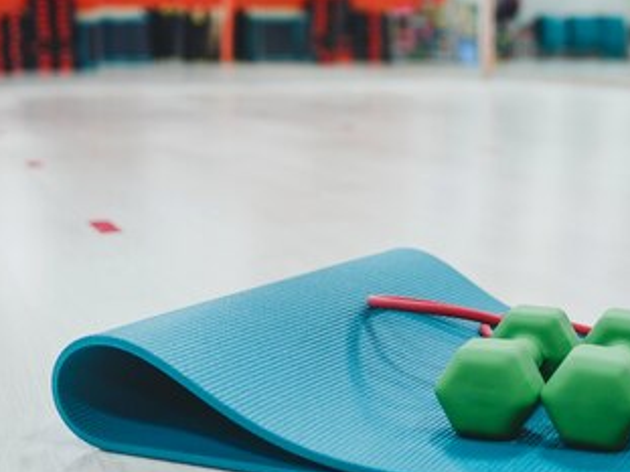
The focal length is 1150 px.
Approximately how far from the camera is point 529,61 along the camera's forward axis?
15300 millimetres

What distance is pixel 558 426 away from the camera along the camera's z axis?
4.73 ft

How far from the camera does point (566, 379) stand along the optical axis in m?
1.44

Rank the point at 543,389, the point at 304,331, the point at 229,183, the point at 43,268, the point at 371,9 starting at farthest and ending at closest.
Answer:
1. the point at 371,9
2. the point at 229,183
3. the point at 43,268
4. the point at 304,331
5. the point at 543,389

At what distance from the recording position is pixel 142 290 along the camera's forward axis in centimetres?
248

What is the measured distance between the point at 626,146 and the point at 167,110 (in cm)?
398

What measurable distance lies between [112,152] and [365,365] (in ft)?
12.7

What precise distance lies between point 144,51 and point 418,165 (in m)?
11.7

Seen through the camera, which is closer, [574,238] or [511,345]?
[511,345]

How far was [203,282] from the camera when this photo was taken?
2542mm

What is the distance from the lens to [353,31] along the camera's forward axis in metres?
16.5

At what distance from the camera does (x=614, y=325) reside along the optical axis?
1.67 m

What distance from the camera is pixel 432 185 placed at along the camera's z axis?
410 cm

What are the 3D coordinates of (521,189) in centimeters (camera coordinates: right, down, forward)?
(72, -16, 398)

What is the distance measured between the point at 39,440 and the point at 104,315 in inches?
27.9

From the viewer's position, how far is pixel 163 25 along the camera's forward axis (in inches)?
625

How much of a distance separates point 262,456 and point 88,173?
3307mm

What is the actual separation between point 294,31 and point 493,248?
14.0 m

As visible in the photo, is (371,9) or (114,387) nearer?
(114,387)

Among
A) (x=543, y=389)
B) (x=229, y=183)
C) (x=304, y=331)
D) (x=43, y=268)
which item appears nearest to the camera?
(x=543, y=389)

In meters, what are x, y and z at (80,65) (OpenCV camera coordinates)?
(-3.13, -2.27, 15.50)

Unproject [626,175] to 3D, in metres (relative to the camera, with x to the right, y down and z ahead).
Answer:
(1.20, -0.23, 4.39)
